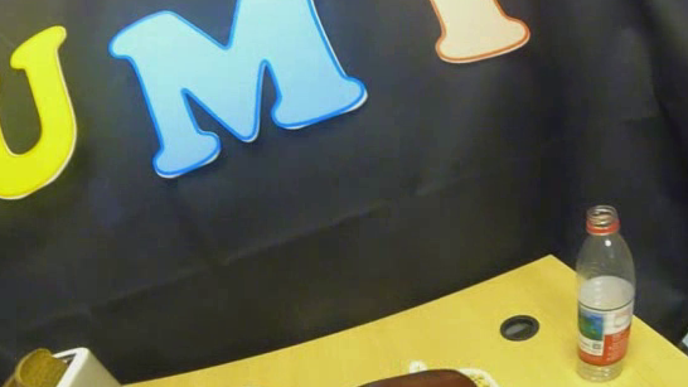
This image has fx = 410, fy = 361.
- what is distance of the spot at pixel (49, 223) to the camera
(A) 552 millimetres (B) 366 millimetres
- (A) 552 millimetres
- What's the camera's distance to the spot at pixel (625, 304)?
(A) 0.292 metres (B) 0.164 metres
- (A) 0.292 metres
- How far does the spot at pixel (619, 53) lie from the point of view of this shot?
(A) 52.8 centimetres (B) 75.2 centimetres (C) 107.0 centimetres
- (A) 52.8 centimetres
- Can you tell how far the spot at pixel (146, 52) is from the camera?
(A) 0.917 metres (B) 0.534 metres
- (B) 0.534 metres
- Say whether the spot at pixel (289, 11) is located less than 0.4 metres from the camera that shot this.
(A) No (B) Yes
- (A) No
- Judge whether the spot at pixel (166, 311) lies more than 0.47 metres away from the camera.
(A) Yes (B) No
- (A) Yes
